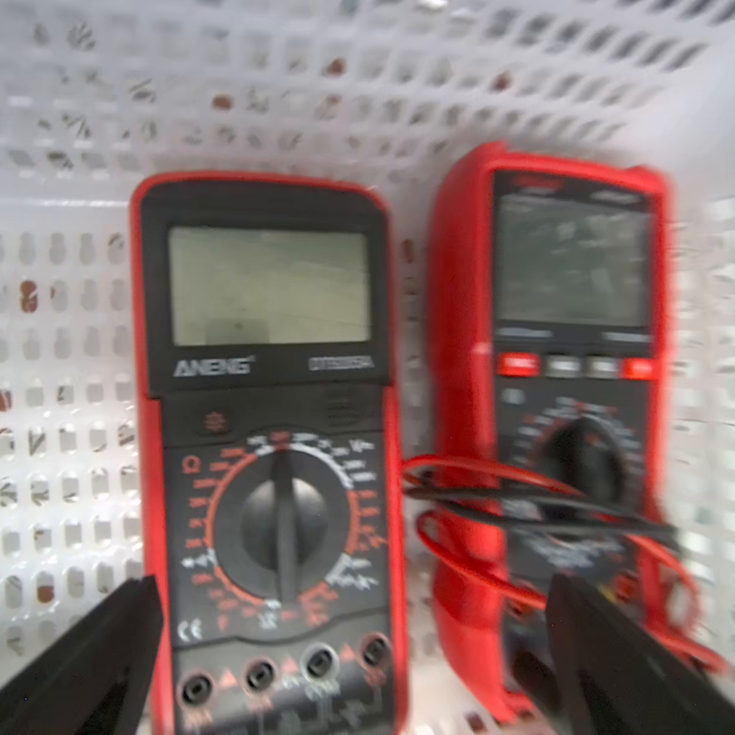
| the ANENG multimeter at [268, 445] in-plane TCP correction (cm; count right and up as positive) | -2.5, 0.8 |
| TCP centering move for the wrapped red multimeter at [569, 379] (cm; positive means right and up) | 7.1, 2.4 |
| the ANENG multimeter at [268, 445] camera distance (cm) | 13.0 |
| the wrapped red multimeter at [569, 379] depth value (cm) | 13.3 |
